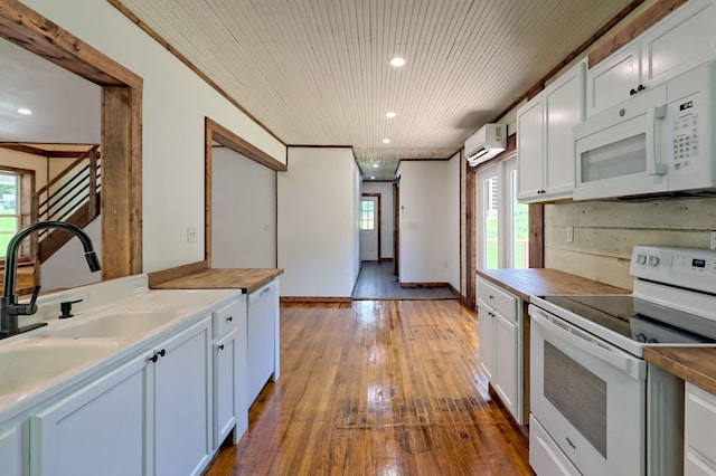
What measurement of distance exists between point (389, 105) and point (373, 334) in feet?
8.33

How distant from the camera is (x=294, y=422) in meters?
2.18

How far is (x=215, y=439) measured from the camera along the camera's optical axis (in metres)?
1.73

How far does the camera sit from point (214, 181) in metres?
5.56

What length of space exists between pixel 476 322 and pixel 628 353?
3367mm

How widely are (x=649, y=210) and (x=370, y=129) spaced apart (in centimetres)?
334

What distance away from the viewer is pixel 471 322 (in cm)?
433

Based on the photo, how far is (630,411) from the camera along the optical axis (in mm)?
1072

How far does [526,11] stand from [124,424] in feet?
9.07

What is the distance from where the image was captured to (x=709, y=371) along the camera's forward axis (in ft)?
2.80

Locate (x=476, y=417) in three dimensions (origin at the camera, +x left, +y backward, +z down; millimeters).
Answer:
(-777, -2232, 1182)

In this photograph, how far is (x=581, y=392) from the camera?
135cm

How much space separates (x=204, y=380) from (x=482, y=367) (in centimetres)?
197

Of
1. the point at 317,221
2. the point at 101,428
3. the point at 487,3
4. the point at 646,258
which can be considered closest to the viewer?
the point at 101,428

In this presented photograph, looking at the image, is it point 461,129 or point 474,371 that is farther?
point 461,129

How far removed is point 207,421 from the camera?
1.67 metres

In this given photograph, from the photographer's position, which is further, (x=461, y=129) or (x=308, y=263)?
(x=308, y=263)

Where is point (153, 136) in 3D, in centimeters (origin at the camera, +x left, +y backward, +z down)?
(128, -213, -64)

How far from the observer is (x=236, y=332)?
6.48ft

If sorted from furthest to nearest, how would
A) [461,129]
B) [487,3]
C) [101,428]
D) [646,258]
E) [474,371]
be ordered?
[461,129]
[474,371]
[487,3]
[646,258]
[101,428]

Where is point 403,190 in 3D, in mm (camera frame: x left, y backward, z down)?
(-858, -6426, -901)

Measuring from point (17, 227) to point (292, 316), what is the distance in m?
5.52

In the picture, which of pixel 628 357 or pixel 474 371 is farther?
pixel 474 371
